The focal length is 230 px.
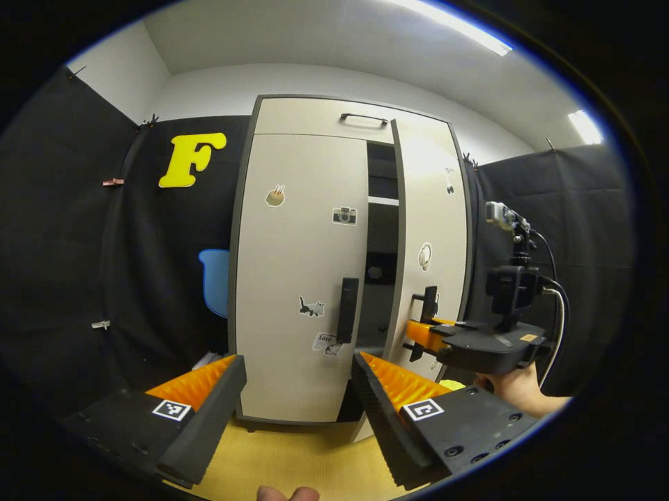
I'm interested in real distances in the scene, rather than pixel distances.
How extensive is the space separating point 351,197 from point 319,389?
485 millimetres

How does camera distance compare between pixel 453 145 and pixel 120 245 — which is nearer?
pixel 453 145

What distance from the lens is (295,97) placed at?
1.420ft

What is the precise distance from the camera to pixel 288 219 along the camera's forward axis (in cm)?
41.5

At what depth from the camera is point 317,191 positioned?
0.424 m

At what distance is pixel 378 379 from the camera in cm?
11.0

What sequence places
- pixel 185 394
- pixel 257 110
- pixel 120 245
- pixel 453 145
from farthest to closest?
pixel 120 245
pixel 453 145
pixel 257 110
pixel 185 394

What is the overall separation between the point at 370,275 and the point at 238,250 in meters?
0.482

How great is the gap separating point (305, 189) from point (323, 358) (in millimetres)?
393

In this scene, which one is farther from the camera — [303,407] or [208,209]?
[208,209]

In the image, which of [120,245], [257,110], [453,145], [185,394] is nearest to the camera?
[185,394]

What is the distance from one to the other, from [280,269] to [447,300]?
338mm

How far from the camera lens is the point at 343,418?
0.455 metres

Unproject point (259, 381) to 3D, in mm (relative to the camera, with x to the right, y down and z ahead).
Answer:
(-158, 337, 407)

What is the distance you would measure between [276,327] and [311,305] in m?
0.087

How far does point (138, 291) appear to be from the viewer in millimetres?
627

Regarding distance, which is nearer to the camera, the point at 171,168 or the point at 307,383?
the point at 307,383

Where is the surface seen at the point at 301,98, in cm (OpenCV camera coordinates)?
(-6.5, -43.0, 43.4)

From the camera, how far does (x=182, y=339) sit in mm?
685

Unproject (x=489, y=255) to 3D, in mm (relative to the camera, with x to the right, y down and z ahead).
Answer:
(752, 23, 895)

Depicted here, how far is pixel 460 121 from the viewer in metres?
1.163

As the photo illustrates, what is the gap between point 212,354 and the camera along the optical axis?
0.577 meters

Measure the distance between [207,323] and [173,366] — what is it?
32.1 cm
